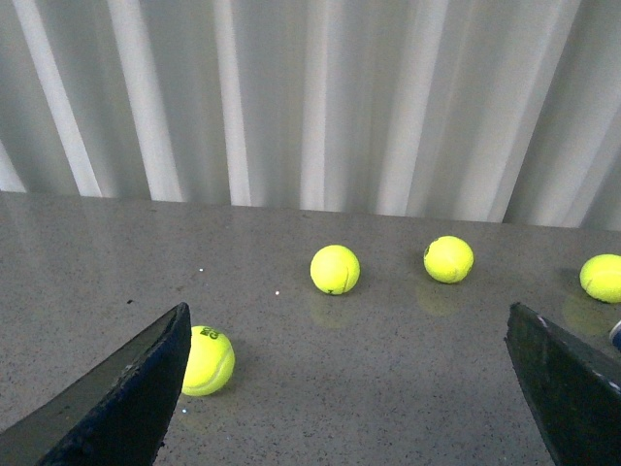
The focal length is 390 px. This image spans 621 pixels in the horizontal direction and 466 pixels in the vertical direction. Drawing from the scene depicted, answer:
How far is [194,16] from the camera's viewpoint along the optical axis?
595mm

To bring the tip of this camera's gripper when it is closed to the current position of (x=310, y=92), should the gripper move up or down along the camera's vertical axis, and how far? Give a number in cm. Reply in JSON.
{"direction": "up", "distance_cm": 26.1}

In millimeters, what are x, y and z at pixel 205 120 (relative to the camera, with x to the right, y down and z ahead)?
(-187, -210, 689)

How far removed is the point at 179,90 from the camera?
2.151 ft

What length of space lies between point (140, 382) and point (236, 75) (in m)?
0.614

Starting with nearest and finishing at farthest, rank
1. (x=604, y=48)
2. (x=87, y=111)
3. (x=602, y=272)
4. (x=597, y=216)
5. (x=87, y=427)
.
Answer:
(x=87, y=427) → (x=602, y=272) → (x=604, y=48) → (x=87, y=111) → (x=597, y=216)

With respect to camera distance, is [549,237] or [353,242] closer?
[353,242]

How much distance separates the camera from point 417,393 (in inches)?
16.07

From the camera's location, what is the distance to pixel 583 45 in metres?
0.606

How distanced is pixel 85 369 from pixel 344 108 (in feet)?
1.720

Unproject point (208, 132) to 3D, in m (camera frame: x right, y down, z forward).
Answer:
(-0.185, -0.192, 0.701)

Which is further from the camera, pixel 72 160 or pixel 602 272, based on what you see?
pixel 72 160

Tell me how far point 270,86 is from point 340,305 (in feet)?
1.254

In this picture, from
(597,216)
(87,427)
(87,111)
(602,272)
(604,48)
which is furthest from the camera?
(597,216)

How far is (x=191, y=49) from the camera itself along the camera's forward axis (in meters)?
0.625

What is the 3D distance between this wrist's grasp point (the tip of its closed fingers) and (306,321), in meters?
0.399

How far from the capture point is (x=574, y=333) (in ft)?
1.636

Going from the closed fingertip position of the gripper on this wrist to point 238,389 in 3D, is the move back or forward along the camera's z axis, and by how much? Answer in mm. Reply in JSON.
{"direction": "forward", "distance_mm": 298}

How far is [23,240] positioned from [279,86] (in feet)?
1.588

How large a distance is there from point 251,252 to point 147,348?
0.542m

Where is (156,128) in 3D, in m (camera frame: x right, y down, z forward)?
(-0.266, -0.191, 0.669)

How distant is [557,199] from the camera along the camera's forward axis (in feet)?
2.373

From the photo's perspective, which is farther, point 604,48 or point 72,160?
point 72,160

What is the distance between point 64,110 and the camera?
654 millimetres

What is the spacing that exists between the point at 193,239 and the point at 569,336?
0.613m

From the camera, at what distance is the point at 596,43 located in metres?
0.596

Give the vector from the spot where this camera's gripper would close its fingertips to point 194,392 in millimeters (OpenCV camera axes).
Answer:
(-120, 127, 270)
